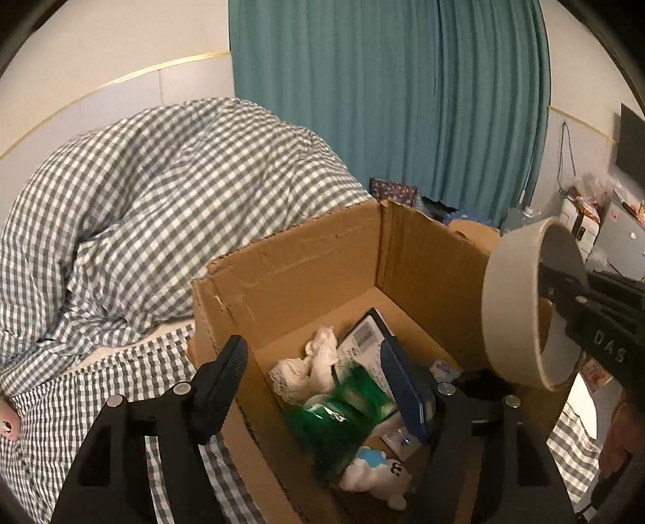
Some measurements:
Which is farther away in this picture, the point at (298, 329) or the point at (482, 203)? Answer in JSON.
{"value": "point at (482, 203)"}
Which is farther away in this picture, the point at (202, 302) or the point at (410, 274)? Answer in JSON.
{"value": "point at (410, 274)"}
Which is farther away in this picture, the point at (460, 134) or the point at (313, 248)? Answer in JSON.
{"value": "point at (460, 134)"}
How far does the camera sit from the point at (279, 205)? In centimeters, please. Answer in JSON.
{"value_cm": 35.9}
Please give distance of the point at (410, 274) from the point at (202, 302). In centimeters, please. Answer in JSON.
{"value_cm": 24.1}
